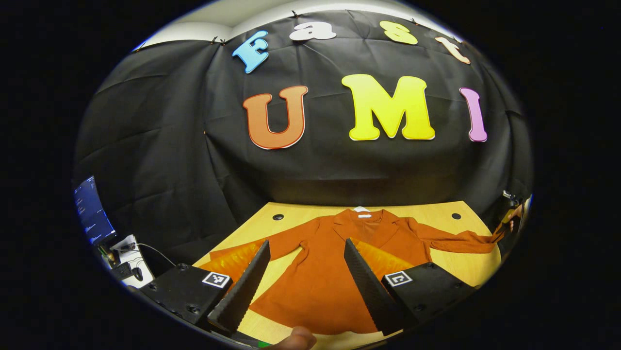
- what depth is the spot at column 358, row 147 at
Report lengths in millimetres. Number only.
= 510
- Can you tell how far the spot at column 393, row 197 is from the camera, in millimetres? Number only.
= 580
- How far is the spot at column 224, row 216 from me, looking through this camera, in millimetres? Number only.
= 775
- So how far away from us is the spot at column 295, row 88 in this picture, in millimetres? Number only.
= 510
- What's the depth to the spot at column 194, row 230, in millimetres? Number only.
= 648
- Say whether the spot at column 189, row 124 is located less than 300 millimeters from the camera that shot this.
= no
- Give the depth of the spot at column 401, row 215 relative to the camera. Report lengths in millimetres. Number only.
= 523
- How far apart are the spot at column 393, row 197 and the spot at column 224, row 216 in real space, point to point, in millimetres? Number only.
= 876
